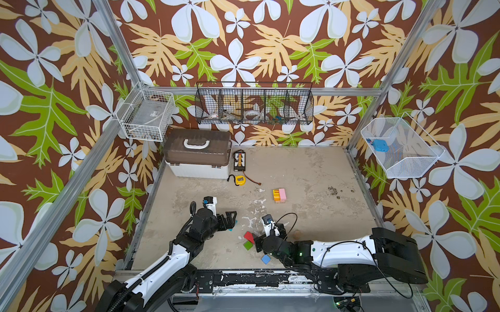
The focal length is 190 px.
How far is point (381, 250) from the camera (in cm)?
47.7
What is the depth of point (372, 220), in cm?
93.0
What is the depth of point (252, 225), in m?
0.907
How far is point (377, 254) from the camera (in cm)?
43.8
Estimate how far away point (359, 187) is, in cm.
105.9
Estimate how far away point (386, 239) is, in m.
0.453
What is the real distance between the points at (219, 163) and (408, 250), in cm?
76.5
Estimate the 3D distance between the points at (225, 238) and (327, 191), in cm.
58.5
